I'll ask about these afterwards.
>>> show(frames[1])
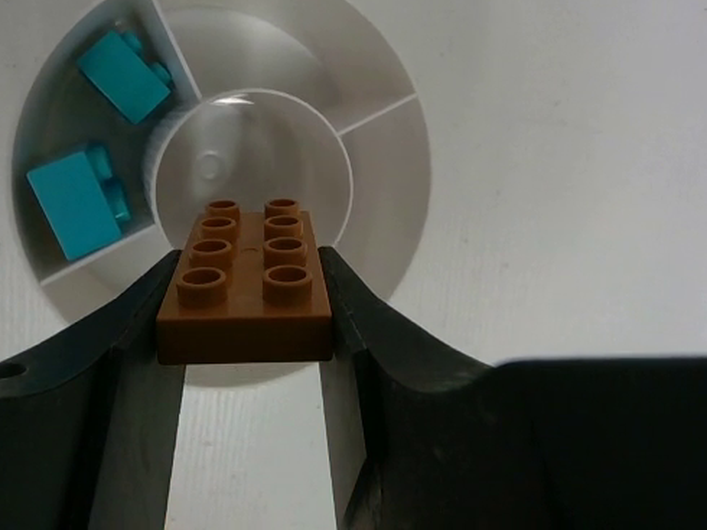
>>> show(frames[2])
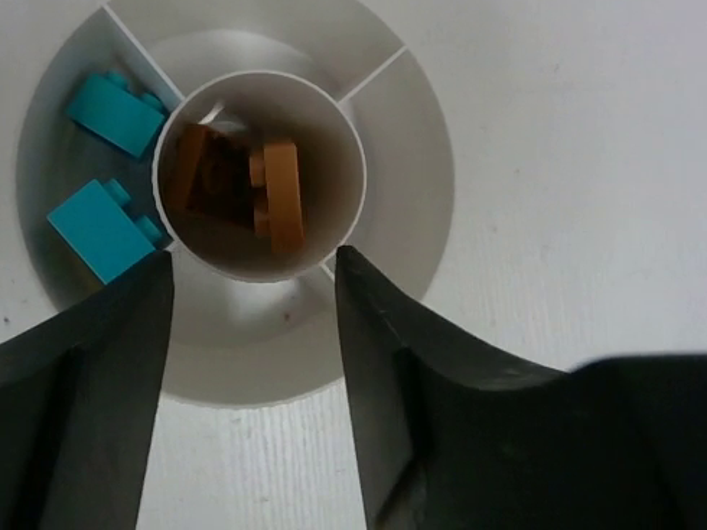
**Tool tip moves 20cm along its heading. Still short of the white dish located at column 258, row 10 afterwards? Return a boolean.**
False

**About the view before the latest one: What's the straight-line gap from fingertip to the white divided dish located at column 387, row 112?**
9.7cm.

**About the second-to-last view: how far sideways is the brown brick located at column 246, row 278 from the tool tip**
Left: 0.1cm.

